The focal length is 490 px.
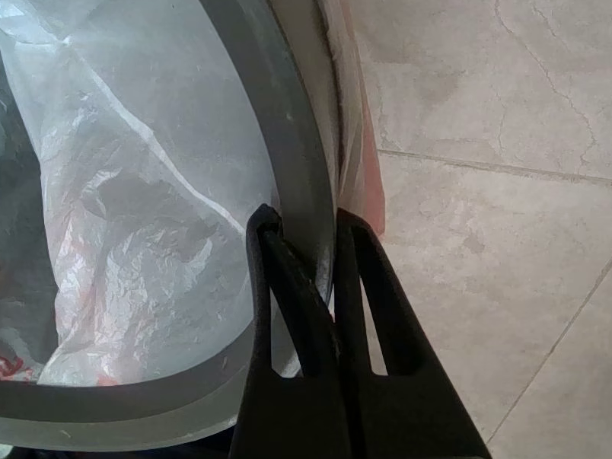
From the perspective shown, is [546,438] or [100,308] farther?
[546,438]

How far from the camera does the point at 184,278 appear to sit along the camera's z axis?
17.0 centimetres

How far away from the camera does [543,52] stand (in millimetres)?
325

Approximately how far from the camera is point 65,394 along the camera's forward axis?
192mm

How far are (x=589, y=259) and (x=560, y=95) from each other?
169 mm

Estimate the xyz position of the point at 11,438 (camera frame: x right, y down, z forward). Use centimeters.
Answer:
(-11.9, 8.4, 18.8)

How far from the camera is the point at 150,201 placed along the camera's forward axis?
0.554 feet

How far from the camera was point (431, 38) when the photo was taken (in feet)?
1.103

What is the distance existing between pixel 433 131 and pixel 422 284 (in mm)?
178

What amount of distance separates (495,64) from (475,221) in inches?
5.67

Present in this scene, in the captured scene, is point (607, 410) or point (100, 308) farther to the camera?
point (607, 410)

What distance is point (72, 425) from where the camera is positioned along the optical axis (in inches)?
7.19

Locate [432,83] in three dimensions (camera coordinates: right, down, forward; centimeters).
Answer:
(9.1, -10.5, 35.9)

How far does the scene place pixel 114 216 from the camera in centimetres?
17.4

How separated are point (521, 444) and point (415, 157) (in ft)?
1.585

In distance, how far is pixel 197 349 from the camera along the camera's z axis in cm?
17.3

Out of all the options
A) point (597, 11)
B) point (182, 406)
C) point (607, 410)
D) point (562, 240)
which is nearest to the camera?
point (182, 406)

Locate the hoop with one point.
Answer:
(282,119)
